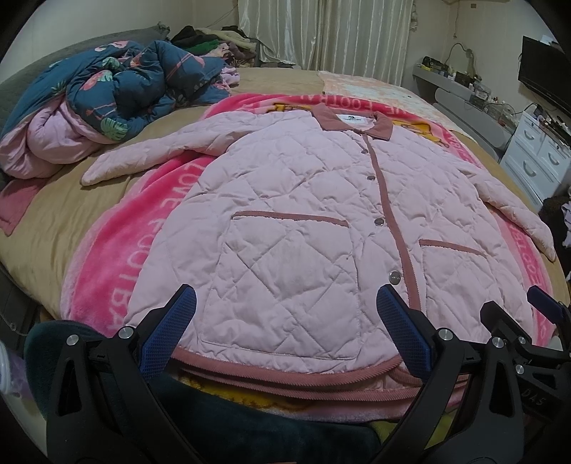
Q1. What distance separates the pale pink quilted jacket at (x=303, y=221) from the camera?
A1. 10.0 inches

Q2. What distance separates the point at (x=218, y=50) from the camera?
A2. 57.5 inches

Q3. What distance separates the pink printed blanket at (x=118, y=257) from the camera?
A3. 9.4 inches

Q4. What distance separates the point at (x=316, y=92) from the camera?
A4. 34.1 inches

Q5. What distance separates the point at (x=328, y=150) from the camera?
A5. 16.0 inches

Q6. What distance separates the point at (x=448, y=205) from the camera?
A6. 12.1 inches

